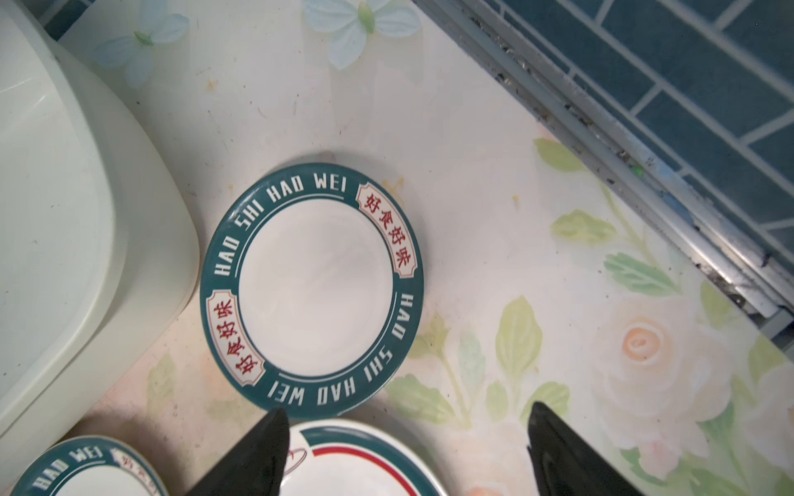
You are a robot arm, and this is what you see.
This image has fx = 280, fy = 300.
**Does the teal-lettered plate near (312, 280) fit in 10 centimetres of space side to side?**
no

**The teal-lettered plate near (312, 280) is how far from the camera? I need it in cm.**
about 23.3 centimetres

